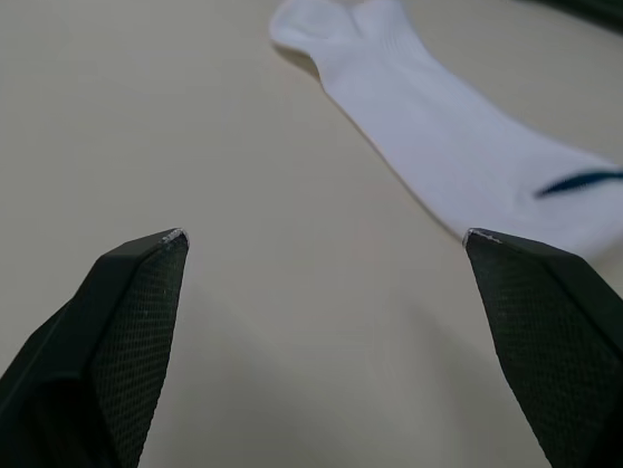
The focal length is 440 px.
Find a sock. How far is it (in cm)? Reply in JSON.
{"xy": [482, 171], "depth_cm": 20.0}
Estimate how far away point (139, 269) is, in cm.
7.2
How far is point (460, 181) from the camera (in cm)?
19.5
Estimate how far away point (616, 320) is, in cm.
6.1
